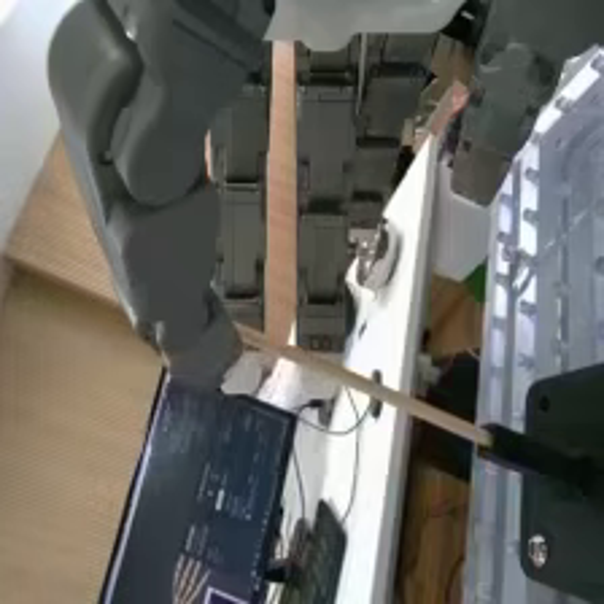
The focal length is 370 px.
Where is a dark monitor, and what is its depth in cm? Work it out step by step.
Pixel: (200, 524)
Edge pixels: (133, 490), (277, 522)
Size in pixels = sqrt((277 - 133)**2 + (522 - 490)**2) = 148 px
True size ~ 31.8 cm
Depth = focal length * true size / size in pixels = 370 * 31.8 / 148 = 79.5 cm
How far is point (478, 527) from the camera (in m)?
0.214
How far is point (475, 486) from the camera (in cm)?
22.1
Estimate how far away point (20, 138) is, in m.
2.301
